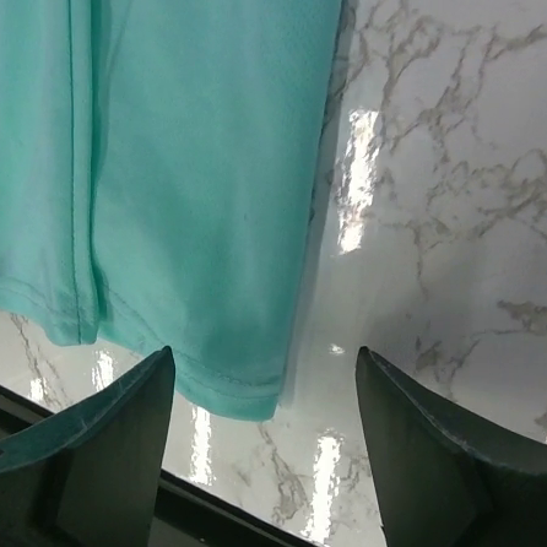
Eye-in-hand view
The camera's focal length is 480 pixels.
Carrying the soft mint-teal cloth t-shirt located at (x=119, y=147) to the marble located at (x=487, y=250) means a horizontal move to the right in the frame.
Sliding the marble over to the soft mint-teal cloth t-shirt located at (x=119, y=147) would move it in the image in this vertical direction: up.
